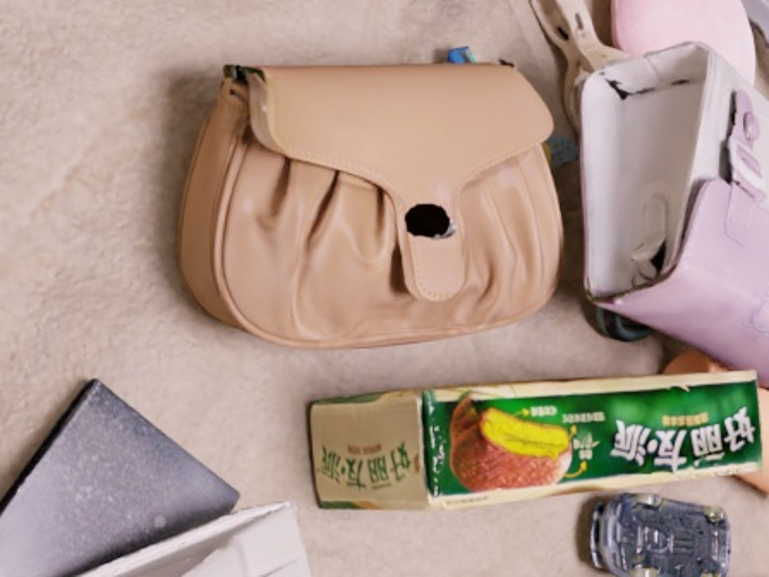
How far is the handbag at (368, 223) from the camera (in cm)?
81.8
